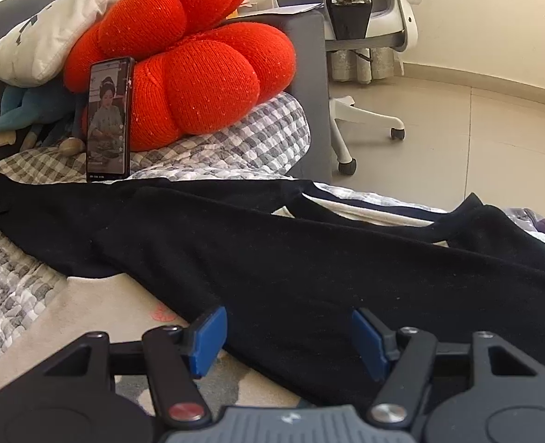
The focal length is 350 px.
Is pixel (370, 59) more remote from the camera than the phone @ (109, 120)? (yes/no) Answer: Yes
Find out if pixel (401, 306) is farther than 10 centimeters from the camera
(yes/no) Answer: Yes
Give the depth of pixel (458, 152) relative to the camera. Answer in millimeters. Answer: 1119 millimeters
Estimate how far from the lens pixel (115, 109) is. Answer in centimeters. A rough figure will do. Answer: 39 centimeters
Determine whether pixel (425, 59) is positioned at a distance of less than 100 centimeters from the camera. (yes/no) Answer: No
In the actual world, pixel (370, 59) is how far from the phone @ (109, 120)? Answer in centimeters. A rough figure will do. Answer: 167 centimeters
